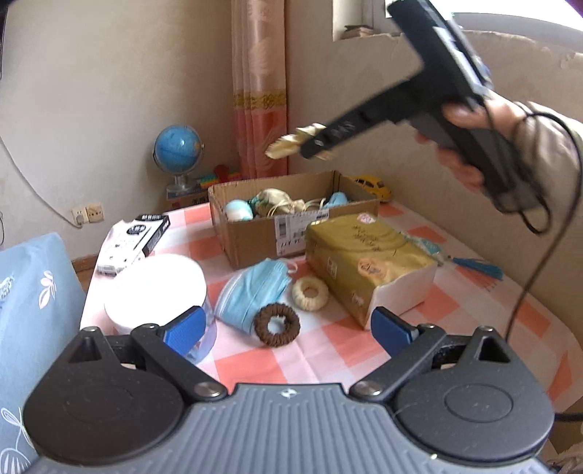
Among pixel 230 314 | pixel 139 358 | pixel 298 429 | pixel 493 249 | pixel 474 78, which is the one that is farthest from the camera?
pixel 493 249

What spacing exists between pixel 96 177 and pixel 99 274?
0.991 meters

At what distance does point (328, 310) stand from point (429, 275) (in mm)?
117

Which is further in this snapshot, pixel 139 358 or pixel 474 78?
pixel 474 78

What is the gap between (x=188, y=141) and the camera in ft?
3.237

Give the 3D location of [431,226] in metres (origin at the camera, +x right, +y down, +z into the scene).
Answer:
(0.260, -0.035, 0.443)

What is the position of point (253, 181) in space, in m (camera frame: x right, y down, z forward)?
(-0.057, -0.103, 0.431)

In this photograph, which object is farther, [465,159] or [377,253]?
[377,253]

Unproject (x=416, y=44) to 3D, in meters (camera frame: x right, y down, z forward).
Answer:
(0.076, -0.118, 0.113)

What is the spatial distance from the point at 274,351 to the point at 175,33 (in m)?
1.295

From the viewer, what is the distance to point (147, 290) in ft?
0.701

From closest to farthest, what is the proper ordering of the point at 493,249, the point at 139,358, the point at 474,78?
1. the point at 139,358
2. the point at 474,78
3. the point at 493,249

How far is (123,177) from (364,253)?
122.4 centimetres

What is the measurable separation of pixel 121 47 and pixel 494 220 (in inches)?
55.27

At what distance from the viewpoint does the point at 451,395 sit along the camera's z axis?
1.88 inches

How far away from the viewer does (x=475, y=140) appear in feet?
0.479

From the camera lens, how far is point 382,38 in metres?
0.419

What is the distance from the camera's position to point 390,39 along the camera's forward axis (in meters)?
0.402

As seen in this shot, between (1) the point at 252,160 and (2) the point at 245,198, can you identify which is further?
(1) the point at 252,160

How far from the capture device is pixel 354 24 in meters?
0.533

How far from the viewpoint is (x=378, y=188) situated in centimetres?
52.0

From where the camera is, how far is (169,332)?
10.0 cm

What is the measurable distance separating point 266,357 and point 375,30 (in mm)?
746
